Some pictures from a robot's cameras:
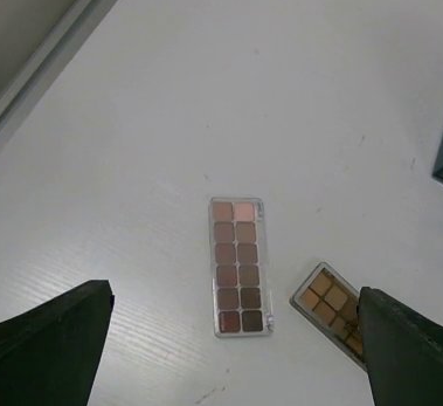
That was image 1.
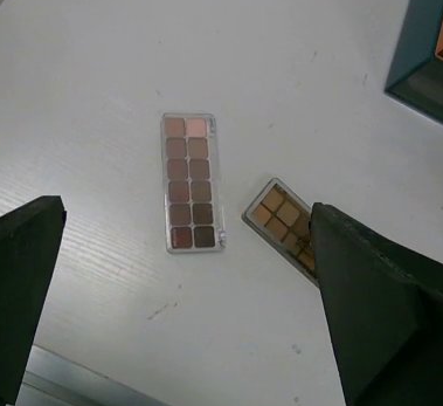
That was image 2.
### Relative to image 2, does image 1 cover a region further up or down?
up

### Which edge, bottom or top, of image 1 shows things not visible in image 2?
top

